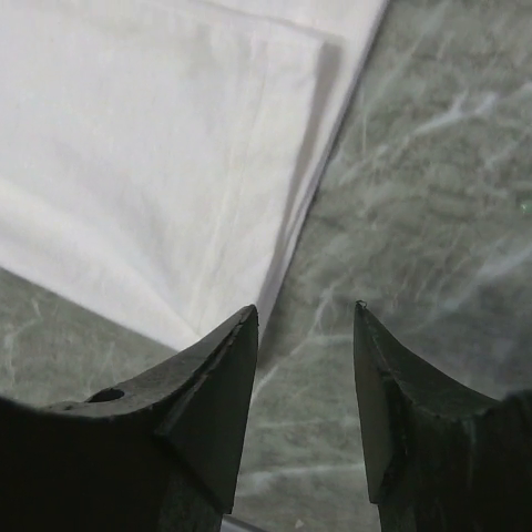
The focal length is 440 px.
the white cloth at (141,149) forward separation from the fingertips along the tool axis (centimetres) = 6
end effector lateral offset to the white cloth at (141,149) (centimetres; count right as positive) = -6
